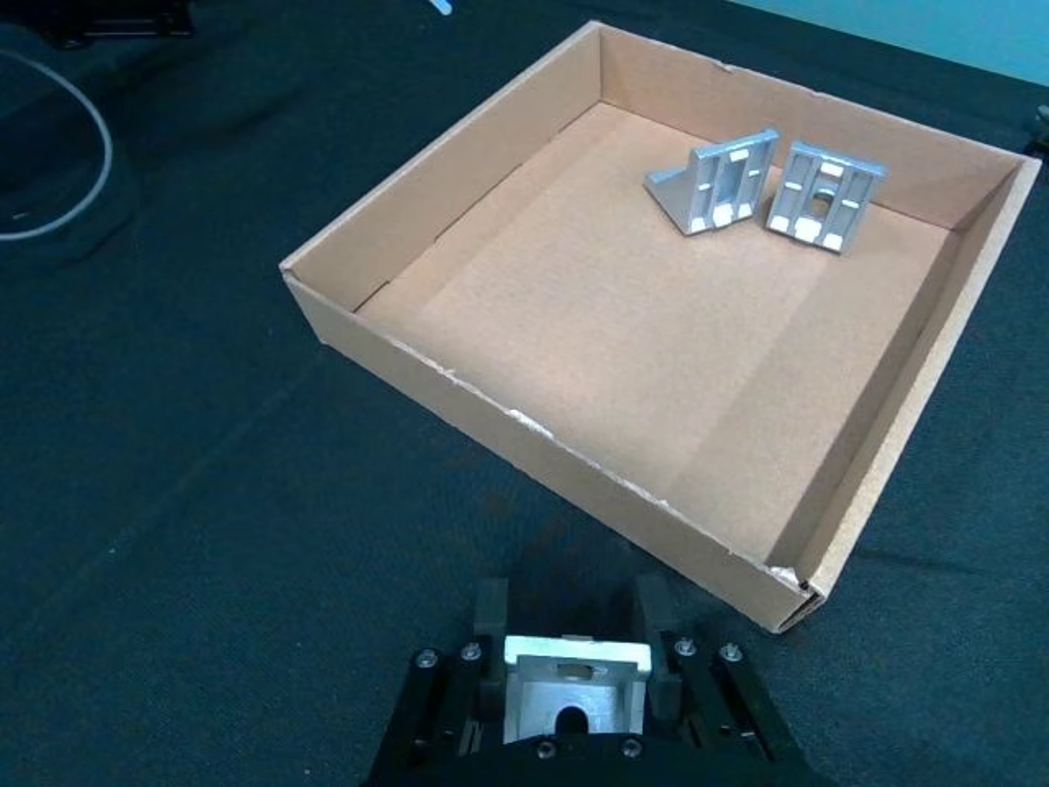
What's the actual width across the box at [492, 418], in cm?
20.0

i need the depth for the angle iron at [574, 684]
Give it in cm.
15.8

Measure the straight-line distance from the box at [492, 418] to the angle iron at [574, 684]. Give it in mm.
81

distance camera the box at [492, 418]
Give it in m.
0.204

